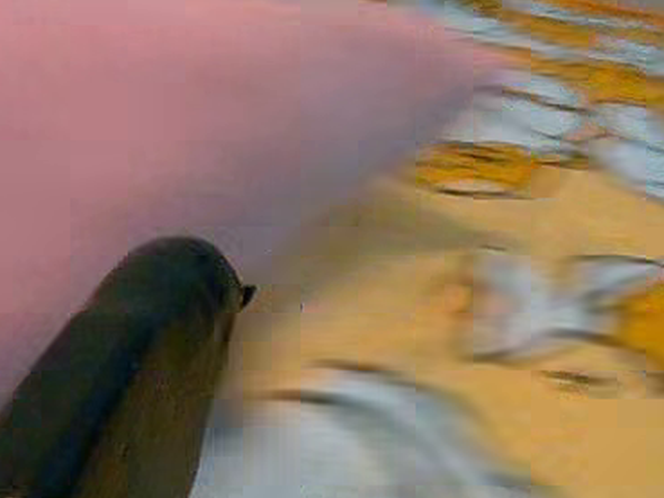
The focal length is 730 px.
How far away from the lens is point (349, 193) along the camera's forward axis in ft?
1.14

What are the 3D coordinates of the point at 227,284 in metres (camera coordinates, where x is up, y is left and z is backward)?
(-0.005, 0.014, -0.102)

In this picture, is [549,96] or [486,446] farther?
[549,96]

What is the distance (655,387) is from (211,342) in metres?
0.28

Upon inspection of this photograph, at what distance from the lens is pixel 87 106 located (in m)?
0.26

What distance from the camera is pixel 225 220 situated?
27.9 cm

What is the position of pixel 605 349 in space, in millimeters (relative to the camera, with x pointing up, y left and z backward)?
(-47, -126, -327)

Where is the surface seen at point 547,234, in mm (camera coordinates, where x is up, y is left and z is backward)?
(9, -141, -465)

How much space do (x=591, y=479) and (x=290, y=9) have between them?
22.7 cm

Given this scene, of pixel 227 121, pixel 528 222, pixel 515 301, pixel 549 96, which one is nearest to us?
pixel 227 121

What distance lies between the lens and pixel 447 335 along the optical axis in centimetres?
32.8

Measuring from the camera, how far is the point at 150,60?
27.6cm

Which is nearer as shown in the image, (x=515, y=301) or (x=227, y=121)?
(x=227, y=121)

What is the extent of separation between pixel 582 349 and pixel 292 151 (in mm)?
158

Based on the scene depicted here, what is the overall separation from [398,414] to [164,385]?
0.20m

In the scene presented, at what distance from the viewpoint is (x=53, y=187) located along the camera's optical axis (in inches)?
9.40

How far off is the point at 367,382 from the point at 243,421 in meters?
0.05

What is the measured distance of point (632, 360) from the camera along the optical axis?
331mm

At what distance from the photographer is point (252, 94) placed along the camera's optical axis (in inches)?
11.33

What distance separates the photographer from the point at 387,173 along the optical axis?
369mm

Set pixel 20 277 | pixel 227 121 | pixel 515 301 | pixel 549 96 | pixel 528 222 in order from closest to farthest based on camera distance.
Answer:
pixel 20 277 → pixel 227 121 → pixel 515 301 → pixel 528 222 → pixel 549 96

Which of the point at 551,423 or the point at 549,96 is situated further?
the point at 549,96

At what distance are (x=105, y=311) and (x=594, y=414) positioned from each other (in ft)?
0.82
